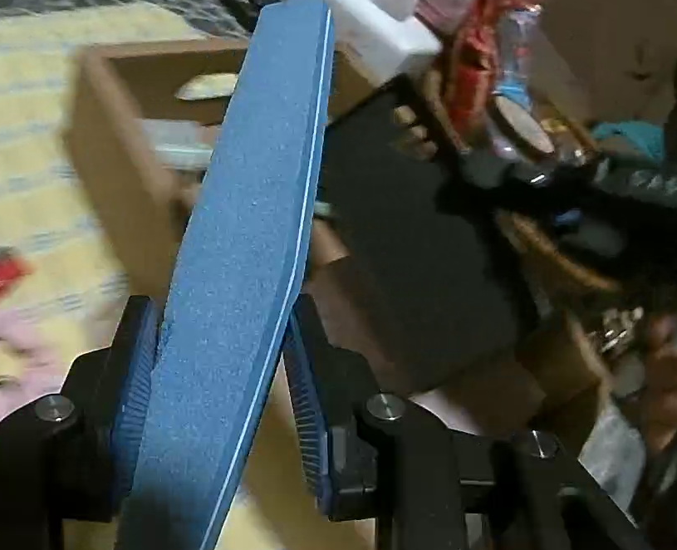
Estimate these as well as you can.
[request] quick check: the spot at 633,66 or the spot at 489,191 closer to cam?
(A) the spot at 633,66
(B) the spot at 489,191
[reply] (B) the spot at 489,191
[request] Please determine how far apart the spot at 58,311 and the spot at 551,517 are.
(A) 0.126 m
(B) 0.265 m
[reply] (B) 0.265 m
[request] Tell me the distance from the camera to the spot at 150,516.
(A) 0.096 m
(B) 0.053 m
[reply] (A) 0.096 m
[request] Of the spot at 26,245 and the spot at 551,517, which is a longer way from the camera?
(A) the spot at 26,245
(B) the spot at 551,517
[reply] (A) the spot at 26,245
